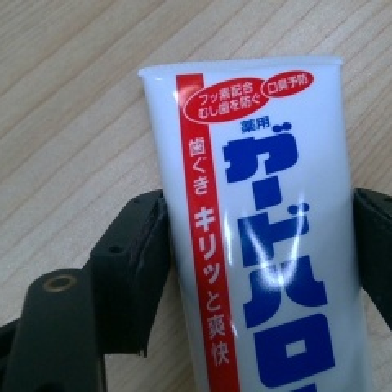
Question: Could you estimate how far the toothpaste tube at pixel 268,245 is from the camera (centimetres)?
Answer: 7.6 cm.

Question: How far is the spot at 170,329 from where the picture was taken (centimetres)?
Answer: 10.7 cm.

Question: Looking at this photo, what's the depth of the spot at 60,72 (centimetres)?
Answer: 11.6 cm.

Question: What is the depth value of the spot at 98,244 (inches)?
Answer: 2.8 in.

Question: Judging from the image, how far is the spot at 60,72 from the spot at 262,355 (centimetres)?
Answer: 10.1 cm.

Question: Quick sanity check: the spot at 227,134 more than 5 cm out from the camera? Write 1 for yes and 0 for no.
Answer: 1

